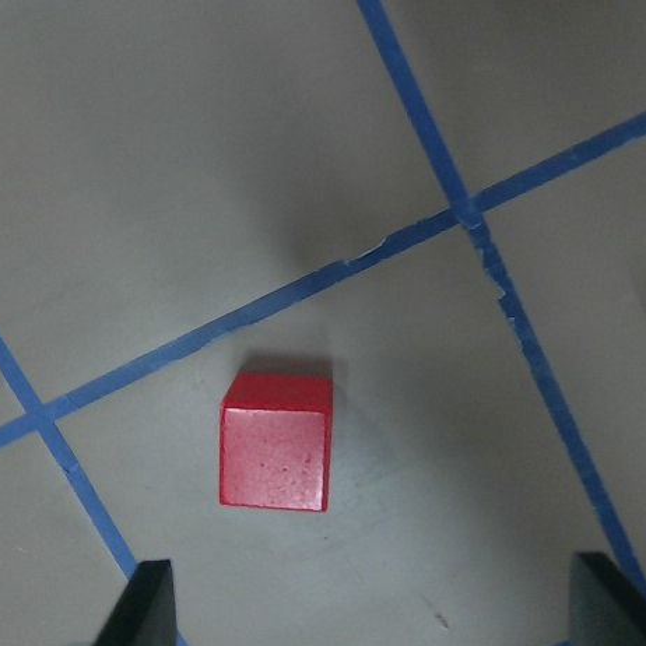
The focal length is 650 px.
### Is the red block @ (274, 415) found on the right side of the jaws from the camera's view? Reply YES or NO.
NO.

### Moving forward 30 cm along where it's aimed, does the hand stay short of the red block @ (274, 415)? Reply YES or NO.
NO.

